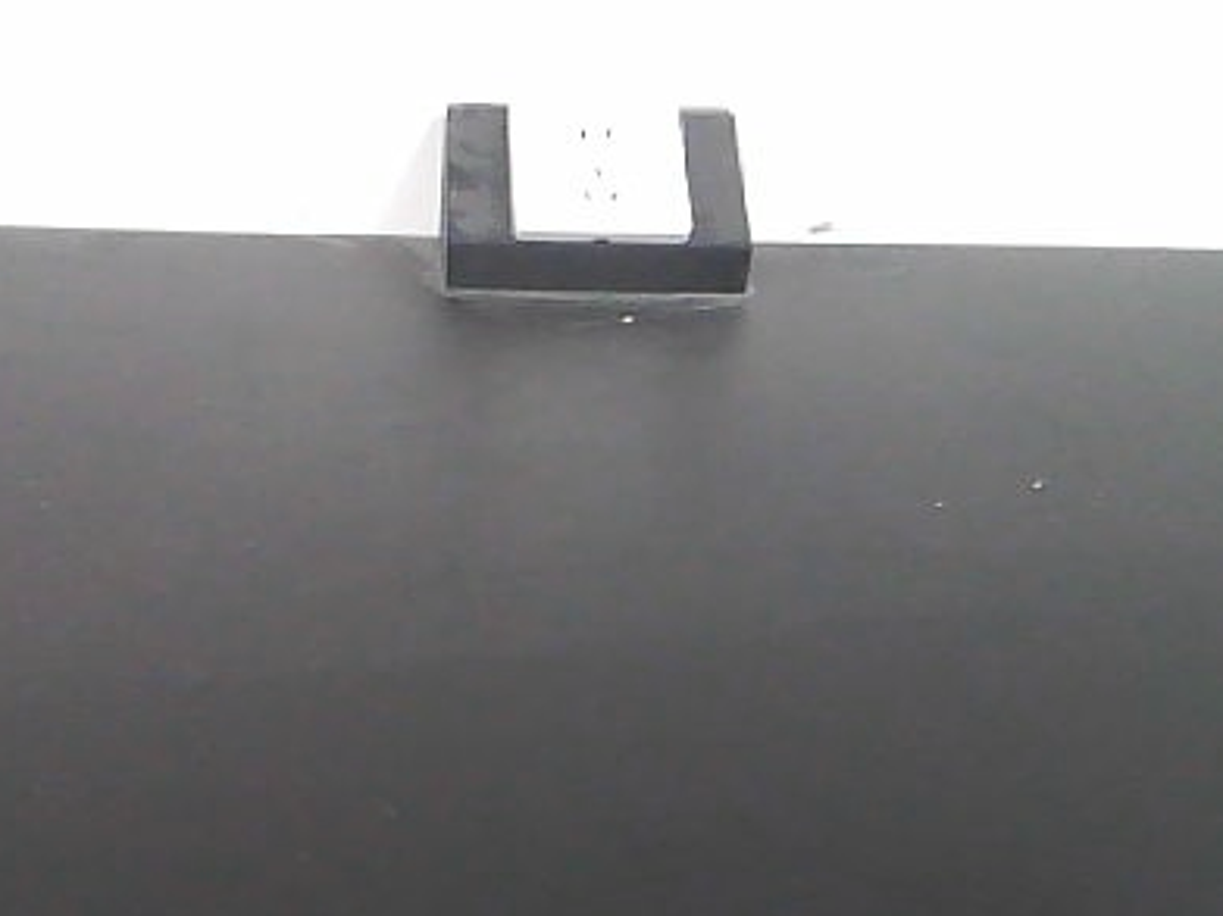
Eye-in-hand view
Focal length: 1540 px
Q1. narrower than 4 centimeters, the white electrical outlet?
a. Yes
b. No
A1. b

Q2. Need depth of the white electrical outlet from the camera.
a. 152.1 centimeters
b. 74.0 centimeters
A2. b

